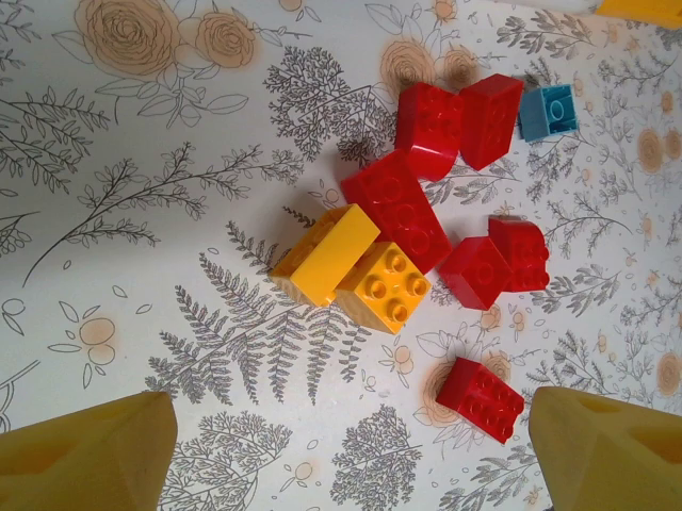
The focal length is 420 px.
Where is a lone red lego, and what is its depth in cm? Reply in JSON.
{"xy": [480, 398], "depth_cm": 24.3}
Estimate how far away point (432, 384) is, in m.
0.251
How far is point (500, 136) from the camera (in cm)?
25.4
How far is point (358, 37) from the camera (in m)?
0.230
